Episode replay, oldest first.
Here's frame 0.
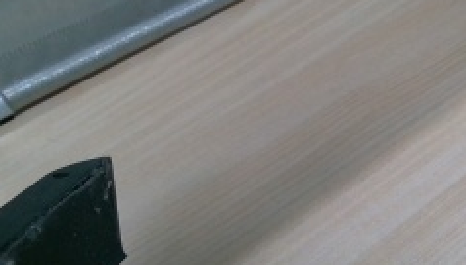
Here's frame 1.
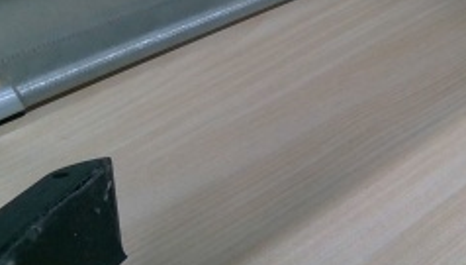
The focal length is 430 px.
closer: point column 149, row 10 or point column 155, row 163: point column 155, row 163
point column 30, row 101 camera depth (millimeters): 186
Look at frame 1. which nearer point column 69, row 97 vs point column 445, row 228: point column 445, row 228
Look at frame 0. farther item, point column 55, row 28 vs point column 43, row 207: point column 55, row 28
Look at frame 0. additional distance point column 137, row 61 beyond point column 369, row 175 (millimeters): 36
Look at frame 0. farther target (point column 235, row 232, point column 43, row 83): point column 43, row 83
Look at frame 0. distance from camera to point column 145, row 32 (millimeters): 200
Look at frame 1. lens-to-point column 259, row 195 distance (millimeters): 167
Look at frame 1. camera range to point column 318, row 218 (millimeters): 160
